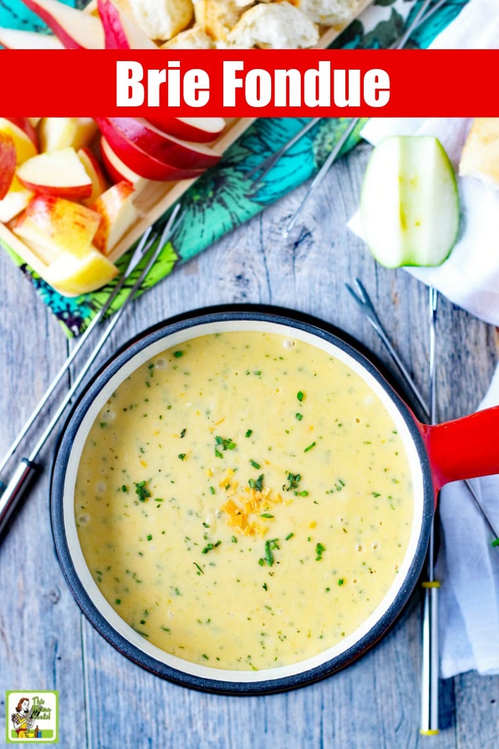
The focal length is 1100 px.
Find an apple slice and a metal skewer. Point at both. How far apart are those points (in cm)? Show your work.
Apple slice: pixel (410, 203), depth ~ 59.1 cm
Metal skewer: pixel (431, 582), depth ~ 59.7 cm
Difference in the image plane ~ 20.6 cm
Depth difference = 59.7 - 59.1 = 0.6 cm
Straight-line distance = sqrt(difference in the image plane**2 + depth difference**2) = sqrt(20.6**2 + 0.6**2) = 20.6 cm
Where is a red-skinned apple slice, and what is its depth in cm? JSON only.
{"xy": [164, 144], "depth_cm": 58.8}
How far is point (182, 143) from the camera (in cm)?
59.5
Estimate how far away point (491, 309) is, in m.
0.610
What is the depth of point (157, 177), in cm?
60.4
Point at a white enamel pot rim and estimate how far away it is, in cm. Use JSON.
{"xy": [71, 460], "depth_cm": 55.5}
